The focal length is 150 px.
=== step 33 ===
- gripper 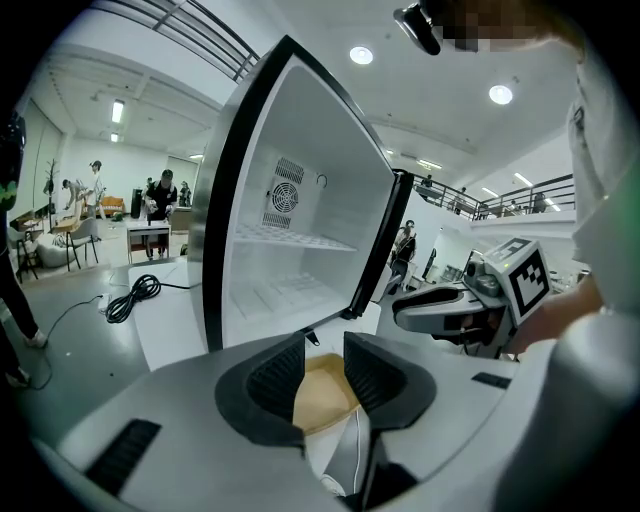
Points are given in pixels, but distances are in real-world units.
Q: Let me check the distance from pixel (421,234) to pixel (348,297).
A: about 157.5 in
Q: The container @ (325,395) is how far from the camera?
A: about 8.2 in
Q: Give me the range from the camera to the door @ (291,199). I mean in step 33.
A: about 15.5 in
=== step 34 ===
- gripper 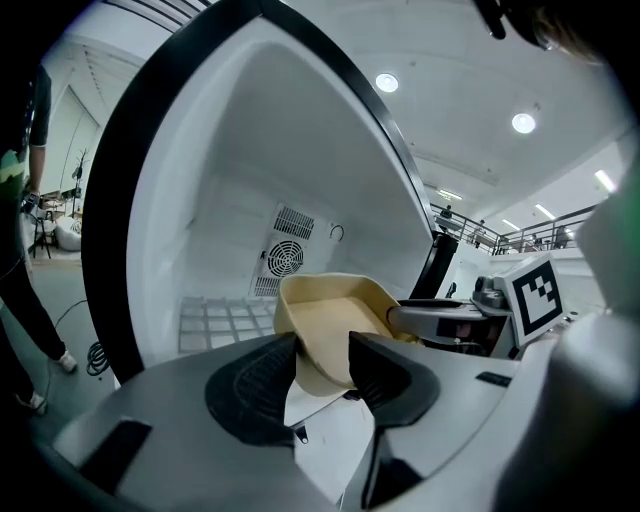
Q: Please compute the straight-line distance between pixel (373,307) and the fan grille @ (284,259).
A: about 7.5 in
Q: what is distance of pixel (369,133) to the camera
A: about 3.1 in
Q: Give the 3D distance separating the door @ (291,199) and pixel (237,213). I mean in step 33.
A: about 11.0 in
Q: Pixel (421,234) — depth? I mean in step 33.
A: about 137.6 in
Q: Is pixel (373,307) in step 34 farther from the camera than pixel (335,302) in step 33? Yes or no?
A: no
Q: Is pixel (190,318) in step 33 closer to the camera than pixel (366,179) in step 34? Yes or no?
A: no
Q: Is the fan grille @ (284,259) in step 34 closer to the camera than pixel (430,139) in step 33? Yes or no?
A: yes
